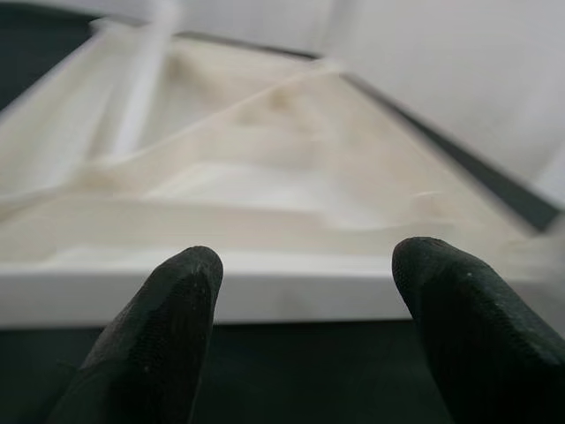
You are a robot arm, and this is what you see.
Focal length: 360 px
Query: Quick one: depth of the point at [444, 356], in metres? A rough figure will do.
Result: Close to 0.08 metres.
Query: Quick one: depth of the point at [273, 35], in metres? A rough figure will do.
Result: Close to 0.84 metres.
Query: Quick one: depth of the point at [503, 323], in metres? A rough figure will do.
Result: Close to 0.06 metres.
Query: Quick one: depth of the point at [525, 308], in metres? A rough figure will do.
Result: Close to 0.07 metres.
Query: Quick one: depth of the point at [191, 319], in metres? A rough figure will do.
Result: Close to 0.08 metres.
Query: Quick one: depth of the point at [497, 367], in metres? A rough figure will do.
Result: Close to 0.06 metres.
